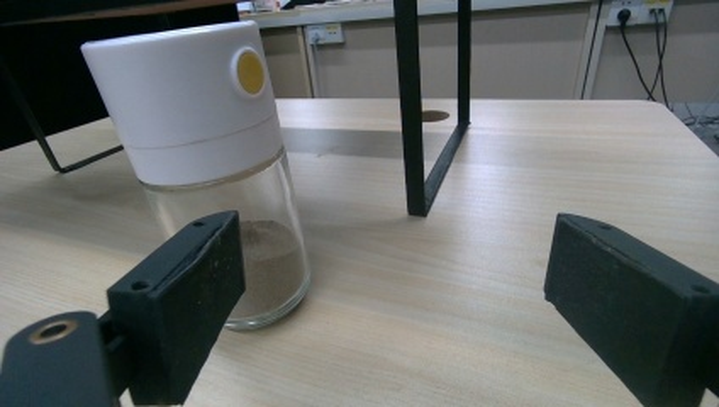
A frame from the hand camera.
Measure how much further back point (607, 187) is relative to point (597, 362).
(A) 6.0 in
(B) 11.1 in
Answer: (A) 6.0 in
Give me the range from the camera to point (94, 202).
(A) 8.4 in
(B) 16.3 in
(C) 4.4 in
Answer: (B) 16.3 in
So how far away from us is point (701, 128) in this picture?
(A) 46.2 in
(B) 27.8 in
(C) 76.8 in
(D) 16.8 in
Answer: (A) 46.2 in
